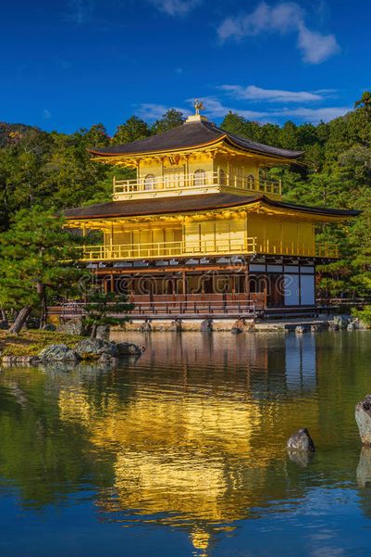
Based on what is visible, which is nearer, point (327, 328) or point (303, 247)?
point (327, 328)

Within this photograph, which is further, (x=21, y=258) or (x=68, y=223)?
(x=68, y=223)

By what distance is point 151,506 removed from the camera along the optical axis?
10.3m

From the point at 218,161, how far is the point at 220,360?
29537 mm

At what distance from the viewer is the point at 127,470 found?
473 inches

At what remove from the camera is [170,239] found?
55590mm

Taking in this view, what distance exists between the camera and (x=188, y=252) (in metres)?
50.8

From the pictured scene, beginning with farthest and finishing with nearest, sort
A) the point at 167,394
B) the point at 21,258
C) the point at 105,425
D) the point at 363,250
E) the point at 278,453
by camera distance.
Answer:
the point at 363,250, the point at 21,258, the point at 167,394, the point at 105,425, the point at 278,453

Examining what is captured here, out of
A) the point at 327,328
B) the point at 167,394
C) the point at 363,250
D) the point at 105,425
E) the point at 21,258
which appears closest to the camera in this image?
the point at 105,425

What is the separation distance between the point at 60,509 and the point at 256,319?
116ft

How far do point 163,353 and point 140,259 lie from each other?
21599 millimetres

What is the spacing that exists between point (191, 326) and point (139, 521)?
36772 millimetres

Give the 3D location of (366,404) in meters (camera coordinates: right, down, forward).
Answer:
(3.04, 2.11, 13.61)

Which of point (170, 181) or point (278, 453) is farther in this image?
point (170, 181)

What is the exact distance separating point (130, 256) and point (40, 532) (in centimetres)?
4453

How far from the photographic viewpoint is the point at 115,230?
5736 centimetres

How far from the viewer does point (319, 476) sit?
456 inches

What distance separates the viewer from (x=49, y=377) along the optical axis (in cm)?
2302

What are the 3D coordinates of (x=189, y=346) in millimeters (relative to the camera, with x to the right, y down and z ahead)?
(158, 2881, 34638)

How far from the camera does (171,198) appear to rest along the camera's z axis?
54.6 metres

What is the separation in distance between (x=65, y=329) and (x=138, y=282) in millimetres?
18449

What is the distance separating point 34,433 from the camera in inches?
588

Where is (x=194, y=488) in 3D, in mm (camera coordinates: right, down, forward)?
(125, 2841, 10989)
